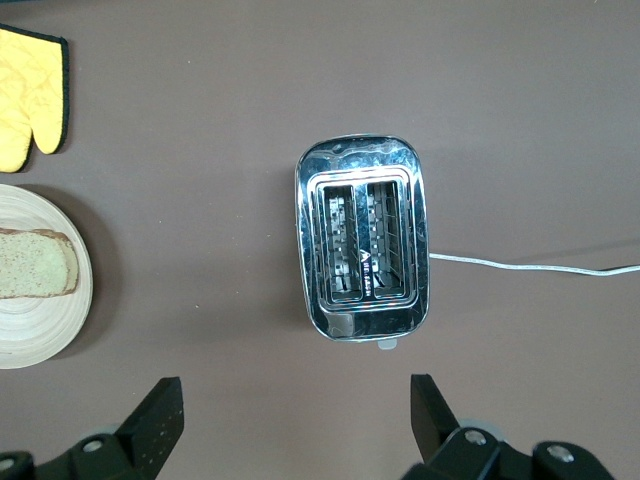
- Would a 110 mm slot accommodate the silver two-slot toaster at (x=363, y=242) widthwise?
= no
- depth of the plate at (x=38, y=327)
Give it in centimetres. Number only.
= 64.2
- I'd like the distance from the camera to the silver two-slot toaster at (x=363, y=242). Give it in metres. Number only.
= 0.460
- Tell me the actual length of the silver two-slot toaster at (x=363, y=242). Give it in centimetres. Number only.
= 24.6
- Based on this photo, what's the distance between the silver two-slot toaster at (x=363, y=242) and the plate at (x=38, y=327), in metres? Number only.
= 0.573
